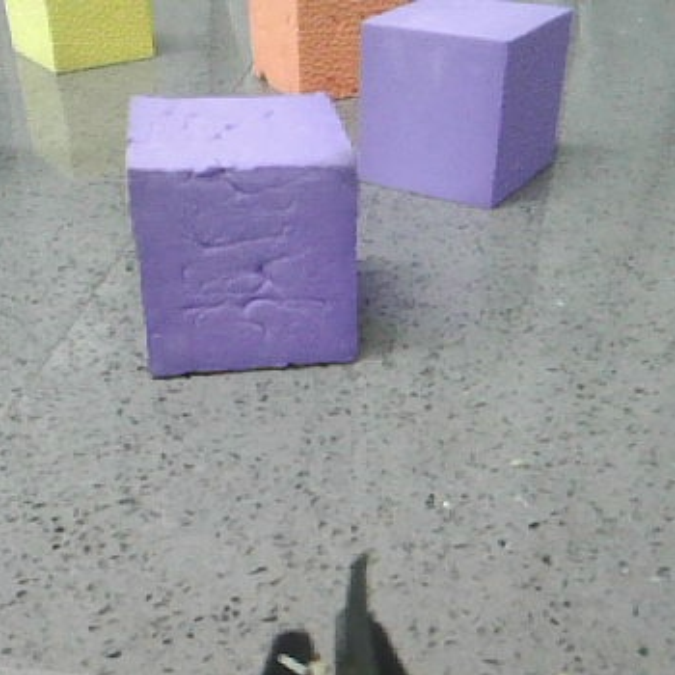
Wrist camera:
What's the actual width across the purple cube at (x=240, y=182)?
~57 millimetres.
